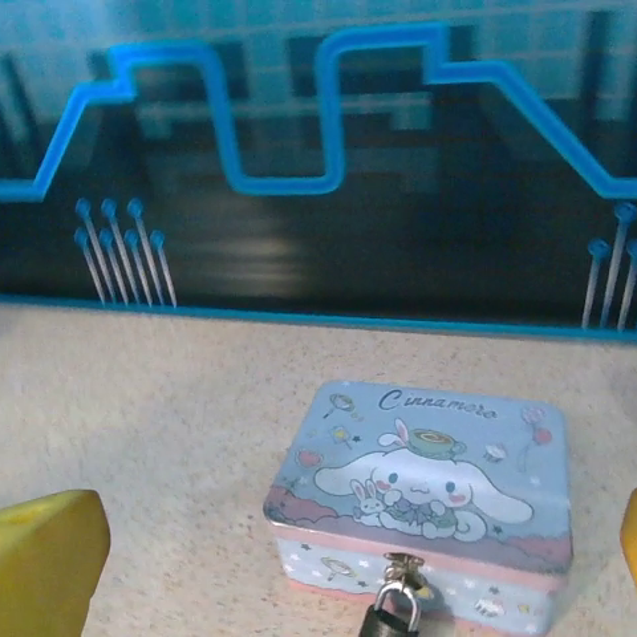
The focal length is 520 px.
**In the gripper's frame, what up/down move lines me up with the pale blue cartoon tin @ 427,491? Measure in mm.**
Move 152 mm down.

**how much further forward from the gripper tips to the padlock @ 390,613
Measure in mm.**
126 mm from the fingertips.

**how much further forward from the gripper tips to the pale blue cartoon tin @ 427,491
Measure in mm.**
163 mm from the fingertips.

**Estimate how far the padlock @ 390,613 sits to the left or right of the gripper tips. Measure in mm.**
Roughly 18 mm right for the padlock @ 390,613.

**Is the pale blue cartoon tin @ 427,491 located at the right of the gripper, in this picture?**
yes

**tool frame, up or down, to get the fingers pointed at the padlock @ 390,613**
It's down.

